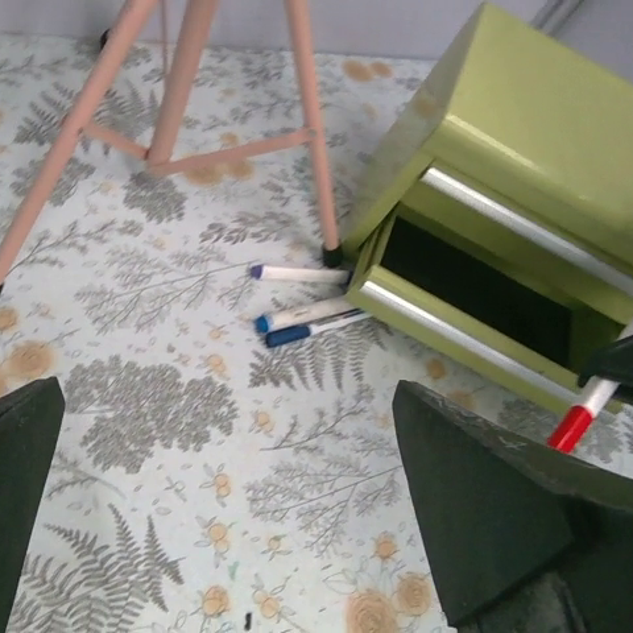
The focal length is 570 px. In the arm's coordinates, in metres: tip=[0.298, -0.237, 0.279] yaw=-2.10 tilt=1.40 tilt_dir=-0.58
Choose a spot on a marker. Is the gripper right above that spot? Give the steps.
Marker: pixel (602, 388)
Where the gripper would land: (106, 545)
Offset right in the image ≈ 0.245 m
Offset up in the image ≈ 0.067 m
Image right, in the arm's axes = (cos(yaw), sin(yaw)) = (cos(-2.10), sin(-2.10)) = (-0.505, -0.863)
Image up, in the arm's axes = (-sin(yaw), cos(yaw)) = (0.863, -0.505)
Move = offset right · image right + offset up · image up = 0.245 · (-0.505, -0.863) + 0.067 · (0.863, -0.505) = (-0.066, -0.245) m
Target = tip + move = (0.298, -0.237) + (-0.066, -0.245) = (0.232, -0.482) m
Length of the move = √((-0.066)² + (-0.245)²) = 0.254 m
Lined up (within 0.02 m)? 0.254 ≥ 0.02, so no
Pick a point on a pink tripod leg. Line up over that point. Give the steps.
Pink tripod leg: pixel (127, 27)
Where the gripper would land: (106, 545)
Offset right in the image ≈ -0.039 m (measured parallel to the ground, though from here the point appears right of the landing spot)
Offset up in the image ≈ 0.247 m
Image right, in the arm's axes = (cos(yaw), sin(yaw)) = (cos(-2.10), sin(-2.10)) = (-0.505, -0.863)
Image up, in the arm's axes = (-sin(yaw), cos(yaw)) = (0.863, -0.505)
Move = offset right · image right + offset up · image up = -0.039 · (-0.505, -0.863) + 0.247 · (0.863, -0.505) = (0.233, -0.091) m
Target = tip + move = (0.298, -0.237) + (0.233, -0.091) = (0.531, -0.328) m
Length of the move = √(0.233² + (-0.091)²) = 0.250 m
Lined up before the move (within 0.02 m)? 0.250 ≥ 0.02, so no
